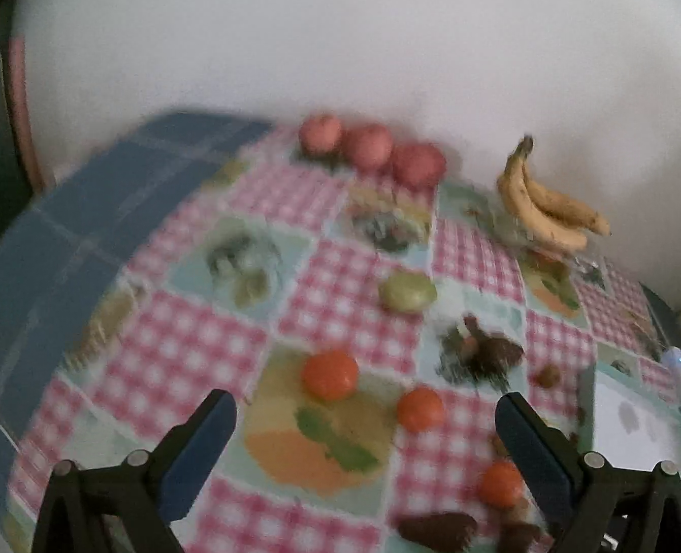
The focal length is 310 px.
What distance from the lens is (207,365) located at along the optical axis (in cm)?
22.4

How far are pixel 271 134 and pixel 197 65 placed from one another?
0.254m

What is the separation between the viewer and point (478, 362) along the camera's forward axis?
0.269 meters

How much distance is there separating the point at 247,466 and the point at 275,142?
454mm

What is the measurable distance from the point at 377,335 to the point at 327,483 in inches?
5.27

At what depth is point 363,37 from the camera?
0.392 m

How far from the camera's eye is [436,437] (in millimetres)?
215

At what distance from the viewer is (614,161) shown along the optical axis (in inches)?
14.10

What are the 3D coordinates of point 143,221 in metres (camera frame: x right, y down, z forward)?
(-0.232, -0.068, 0.311)

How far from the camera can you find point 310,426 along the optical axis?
0.208 m

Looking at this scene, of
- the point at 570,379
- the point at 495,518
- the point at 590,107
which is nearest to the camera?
the point at 495,518

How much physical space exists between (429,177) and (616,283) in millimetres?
424

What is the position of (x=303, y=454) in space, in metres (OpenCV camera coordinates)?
(-0.028, 0.124, 0.193)

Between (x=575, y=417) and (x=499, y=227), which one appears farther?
(x=499, y=227)

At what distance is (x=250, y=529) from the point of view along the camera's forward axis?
149 millimetres

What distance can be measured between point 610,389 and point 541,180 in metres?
0.361

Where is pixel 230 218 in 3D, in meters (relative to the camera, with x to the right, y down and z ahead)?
(-0.124, -0.067, 0.334)

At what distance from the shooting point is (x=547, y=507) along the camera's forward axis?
53mm

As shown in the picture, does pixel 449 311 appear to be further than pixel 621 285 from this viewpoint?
No

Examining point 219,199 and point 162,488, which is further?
point 219,199

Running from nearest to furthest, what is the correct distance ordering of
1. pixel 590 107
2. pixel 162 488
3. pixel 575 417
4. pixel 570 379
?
pixel 162 488, pixel 575 417, pixel 570 379, pixel 590 107

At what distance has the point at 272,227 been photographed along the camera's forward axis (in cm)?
33.4

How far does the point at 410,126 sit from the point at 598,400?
1.610ft
